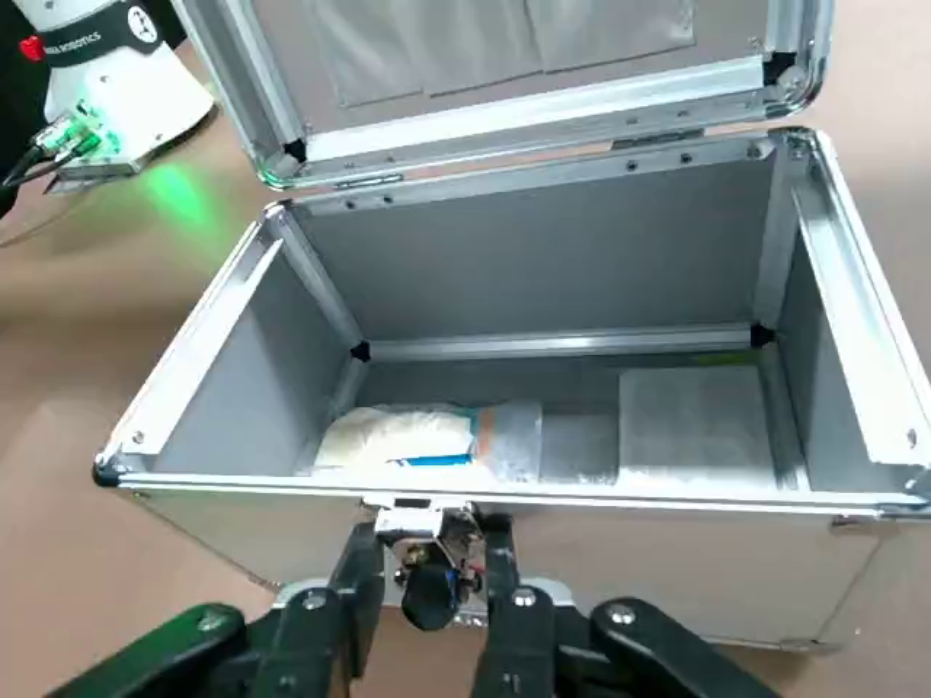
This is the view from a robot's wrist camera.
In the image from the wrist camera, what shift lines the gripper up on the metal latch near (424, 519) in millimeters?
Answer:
2 millimeters left, 13 millimeters up
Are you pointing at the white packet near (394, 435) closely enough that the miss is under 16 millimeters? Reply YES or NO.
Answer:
NO
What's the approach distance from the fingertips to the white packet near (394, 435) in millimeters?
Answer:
139 millimeters
